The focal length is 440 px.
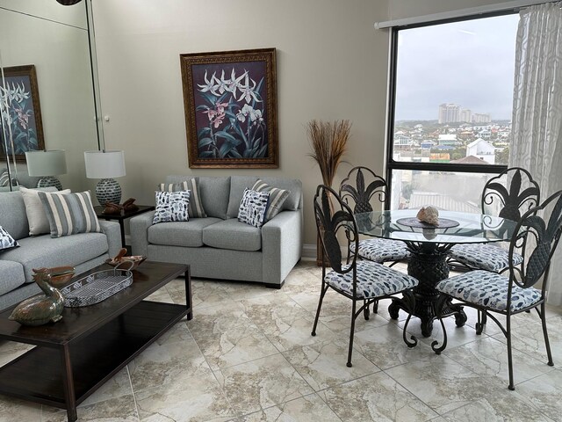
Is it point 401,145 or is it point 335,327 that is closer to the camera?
point 335,327

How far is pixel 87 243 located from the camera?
3.76 meters

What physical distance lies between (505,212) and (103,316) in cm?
299

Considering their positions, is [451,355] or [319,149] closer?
[451,355]

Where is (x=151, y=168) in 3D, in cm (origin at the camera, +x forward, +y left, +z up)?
(512, 152, 50)

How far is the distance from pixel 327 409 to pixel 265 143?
9.97 ft

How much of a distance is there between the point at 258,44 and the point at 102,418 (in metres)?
3.67

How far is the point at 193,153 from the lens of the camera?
4.91 metres

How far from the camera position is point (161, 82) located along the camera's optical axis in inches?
193

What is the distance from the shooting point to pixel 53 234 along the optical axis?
12.2 feet

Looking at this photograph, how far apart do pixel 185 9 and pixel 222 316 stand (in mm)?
3278

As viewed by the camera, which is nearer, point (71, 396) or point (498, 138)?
point (71, 396)

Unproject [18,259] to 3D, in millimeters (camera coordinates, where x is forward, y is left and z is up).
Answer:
(3189, 1922, -356)

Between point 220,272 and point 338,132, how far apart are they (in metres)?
1.77

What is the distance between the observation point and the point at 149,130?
5.04m

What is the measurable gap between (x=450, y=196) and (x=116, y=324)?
3.18 meters

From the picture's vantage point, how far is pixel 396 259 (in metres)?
3.21

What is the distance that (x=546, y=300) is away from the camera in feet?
11.5

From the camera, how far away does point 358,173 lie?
3965mm

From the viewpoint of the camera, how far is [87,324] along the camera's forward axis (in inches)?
88.1

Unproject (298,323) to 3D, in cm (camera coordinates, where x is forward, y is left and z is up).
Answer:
(317, -12, -82)

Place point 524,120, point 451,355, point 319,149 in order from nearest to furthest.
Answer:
1. point 451,355
2. point 524,120
3. point 319,149

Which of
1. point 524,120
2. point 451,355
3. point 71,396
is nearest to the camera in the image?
point 71,396
